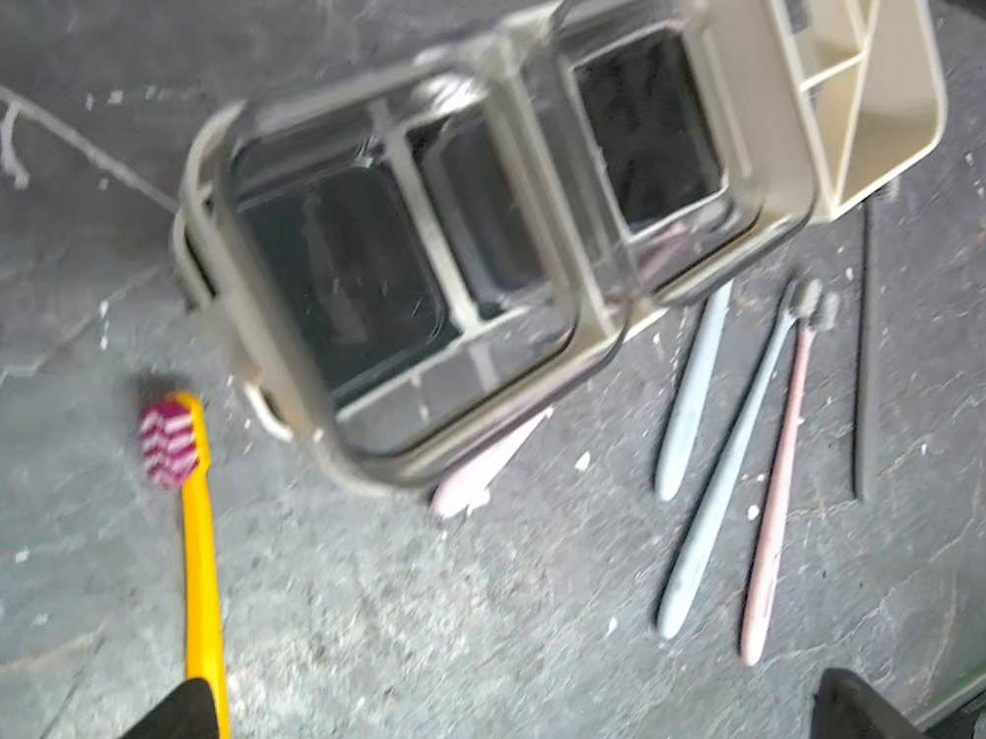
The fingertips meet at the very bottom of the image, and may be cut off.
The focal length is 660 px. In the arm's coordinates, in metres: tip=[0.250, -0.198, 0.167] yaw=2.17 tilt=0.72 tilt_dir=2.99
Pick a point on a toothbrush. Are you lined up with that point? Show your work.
Toothbrush: pixel (766, 566)
Going straight down, the gripper lands at: (290, 519)
Error right in the image ≈ 0.234 m
Error up in the image ≈ -0.047 m
Image right, in the arm's axes = (cos(yaw), sin(yaw)) = (cos(2.17), sin(2.17)) = (-0.564, 0.826)
Image up, in the arm's axes = (-sin(yaw), cos(yaw)) = (-0.826, -0.564)
Move = error right × image right + error up × image up = 0.234 × (-0.564, 0.826) + (-0.047) × (-0.826, -0.564) = (-0.093, 0.220) m
New position = tip + move = (0.250, -0.198) + (-0.093, 0.220) = (0.157, 0.022) m
Length of the move = √((-0.093)² + 0.220²) = 0.239 m
Lined up (within 0.02 m)? 0.239 ≥ 0.02, so no
